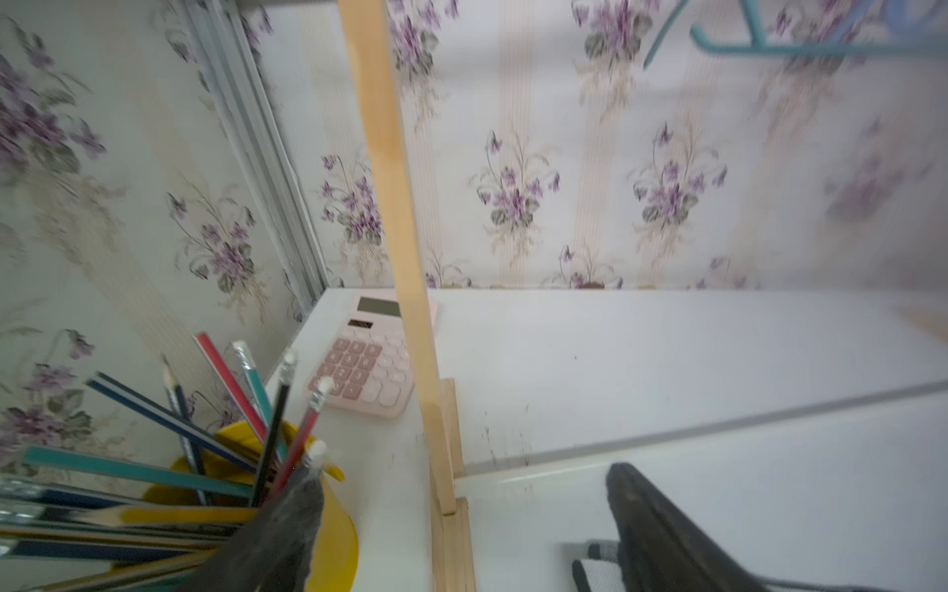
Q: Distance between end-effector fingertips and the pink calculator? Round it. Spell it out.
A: Twenty-nine centimetres.
